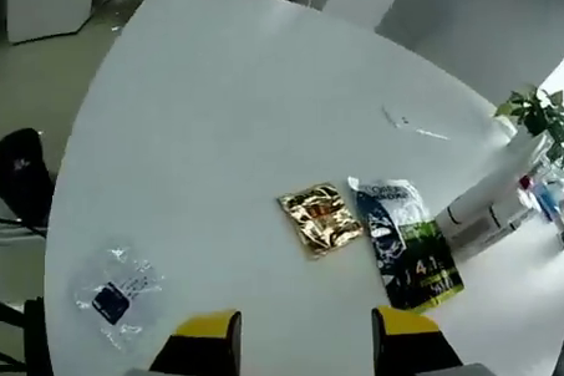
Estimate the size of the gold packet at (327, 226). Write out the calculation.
True size ≈ 6.0 cm
Edges: (304, 190), (340, 246)
Size in the image = √((340 − 304)² + (246 − 190)²) = 67 px
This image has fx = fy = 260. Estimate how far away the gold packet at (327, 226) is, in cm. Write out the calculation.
Depth = focal length × true size / size in the image = 260 × 6.0 / 67 = 23.3 cm
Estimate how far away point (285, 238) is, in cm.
20.8
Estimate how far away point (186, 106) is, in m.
0.245
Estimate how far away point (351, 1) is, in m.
2.006
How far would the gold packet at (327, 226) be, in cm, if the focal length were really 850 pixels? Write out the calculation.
Depth = focal length × true size / size in the image = 850 × 6.0 / 67 = 76.1 cm
